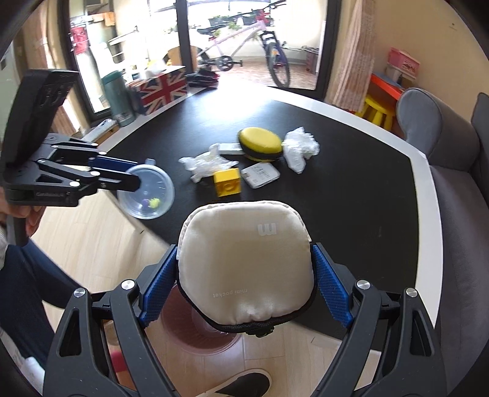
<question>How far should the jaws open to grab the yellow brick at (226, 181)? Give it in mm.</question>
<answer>Around 34 millimeters.</answer>
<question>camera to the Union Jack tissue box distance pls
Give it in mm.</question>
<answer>Around 403 millimeters.</answer>
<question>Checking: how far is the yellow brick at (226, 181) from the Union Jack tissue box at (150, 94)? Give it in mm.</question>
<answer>Around 381 millimeters.</answer>
